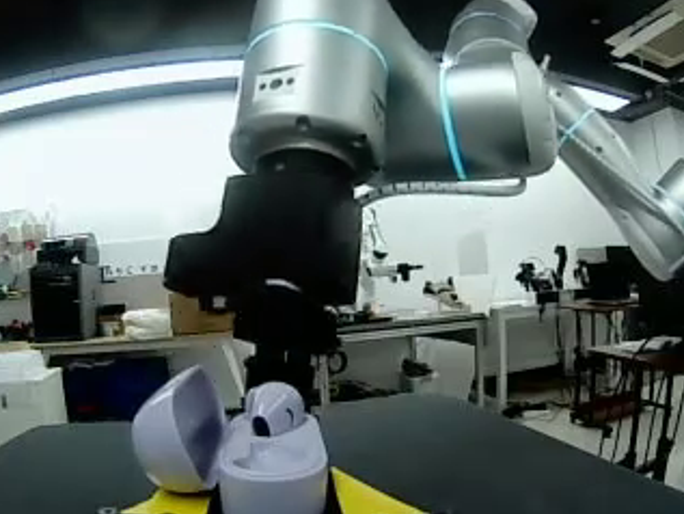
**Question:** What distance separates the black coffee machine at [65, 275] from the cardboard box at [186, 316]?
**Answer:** The real-world distance between the black coffee machine at [65, 275] and the cardboard box at [186, 316] is approximately 820 millimeters.

